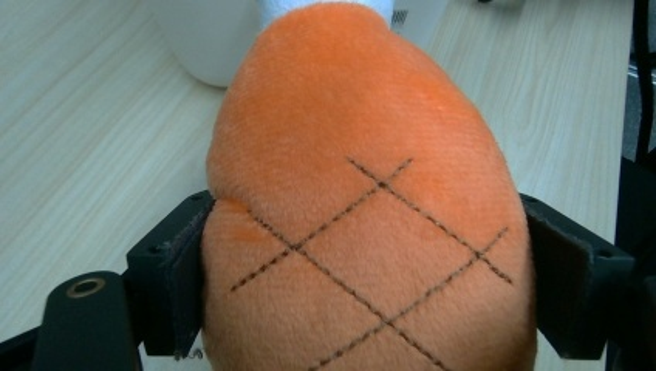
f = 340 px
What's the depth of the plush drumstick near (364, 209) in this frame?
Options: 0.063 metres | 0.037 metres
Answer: 0.063 metres
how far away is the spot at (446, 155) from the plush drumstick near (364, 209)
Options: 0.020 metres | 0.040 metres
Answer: 0.020 metres
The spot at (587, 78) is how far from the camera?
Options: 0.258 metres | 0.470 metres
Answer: 0.258 metres
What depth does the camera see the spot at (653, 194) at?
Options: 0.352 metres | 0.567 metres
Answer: 0.352 metres
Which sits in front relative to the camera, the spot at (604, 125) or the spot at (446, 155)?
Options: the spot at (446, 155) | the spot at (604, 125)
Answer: the spot at (446, 155)
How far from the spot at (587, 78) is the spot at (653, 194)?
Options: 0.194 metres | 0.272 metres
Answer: 0.194 metres
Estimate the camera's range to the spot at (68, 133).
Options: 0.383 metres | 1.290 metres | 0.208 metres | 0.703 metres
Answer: 0.208 metres
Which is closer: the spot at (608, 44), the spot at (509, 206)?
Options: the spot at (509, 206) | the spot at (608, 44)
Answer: the spot at (509, 206)
